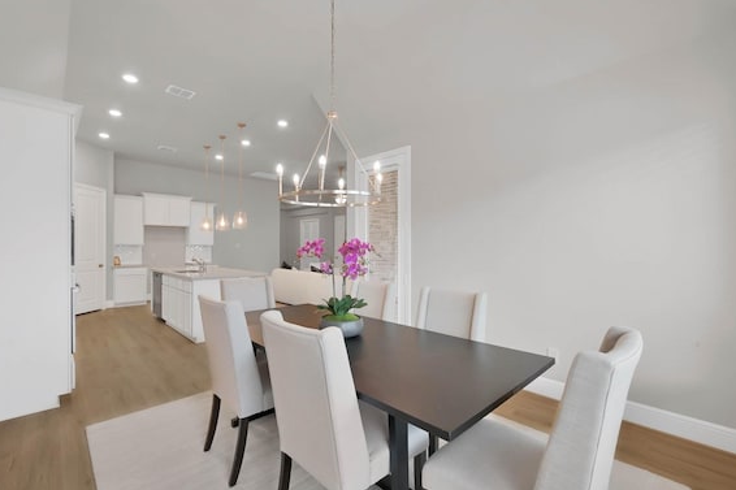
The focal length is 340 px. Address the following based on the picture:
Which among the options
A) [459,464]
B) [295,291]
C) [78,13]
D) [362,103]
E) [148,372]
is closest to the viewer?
[459,464]

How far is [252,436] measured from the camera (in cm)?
229

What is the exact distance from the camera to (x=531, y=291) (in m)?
3.02

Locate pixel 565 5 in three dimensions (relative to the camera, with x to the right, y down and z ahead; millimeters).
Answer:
(1353, -1647, 2382)

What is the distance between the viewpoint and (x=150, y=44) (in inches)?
123

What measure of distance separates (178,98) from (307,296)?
10.1 ft

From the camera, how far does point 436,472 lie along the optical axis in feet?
4.05

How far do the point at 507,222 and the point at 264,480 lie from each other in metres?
2.75

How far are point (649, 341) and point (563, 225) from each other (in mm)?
1016

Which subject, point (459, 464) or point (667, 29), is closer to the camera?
point (459, 464)

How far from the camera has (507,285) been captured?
317 cm

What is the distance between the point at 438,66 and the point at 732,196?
2330 millimetres

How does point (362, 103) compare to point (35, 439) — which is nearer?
point (35, 439)

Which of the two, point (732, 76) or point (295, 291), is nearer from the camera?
point (732, 76)

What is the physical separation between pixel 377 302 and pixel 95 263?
20.6 feet

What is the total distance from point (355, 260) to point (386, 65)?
2.41m

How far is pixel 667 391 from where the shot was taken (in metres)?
2.40

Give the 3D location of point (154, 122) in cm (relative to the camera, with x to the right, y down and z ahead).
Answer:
(-326, -185, 504)

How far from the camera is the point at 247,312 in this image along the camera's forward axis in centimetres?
272

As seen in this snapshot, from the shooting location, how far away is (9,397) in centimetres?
243

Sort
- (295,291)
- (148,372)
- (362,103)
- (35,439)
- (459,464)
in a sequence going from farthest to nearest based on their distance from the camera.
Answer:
(295,291) > (362,103) > (148,372) > (35,439) > (459,464)

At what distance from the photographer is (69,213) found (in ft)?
8.85

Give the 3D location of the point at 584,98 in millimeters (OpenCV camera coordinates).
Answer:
(1714, -1165, 2739)
